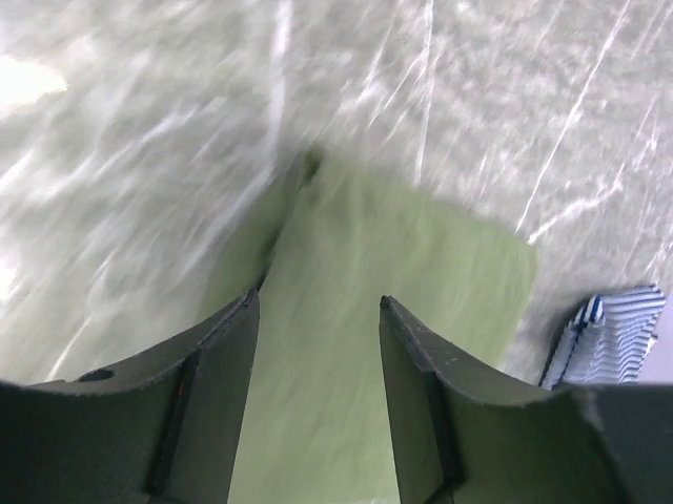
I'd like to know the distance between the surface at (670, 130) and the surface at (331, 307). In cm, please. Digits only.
44.3

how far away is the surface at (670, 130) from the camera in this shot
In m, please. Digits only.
0.449

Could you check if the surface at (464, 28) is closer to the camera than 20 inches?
Yes.

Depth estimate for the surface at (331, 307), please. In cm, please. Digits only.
28.2

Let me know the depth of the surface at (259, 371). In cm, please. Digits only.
26.6

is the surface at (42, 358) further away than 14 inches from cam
No.

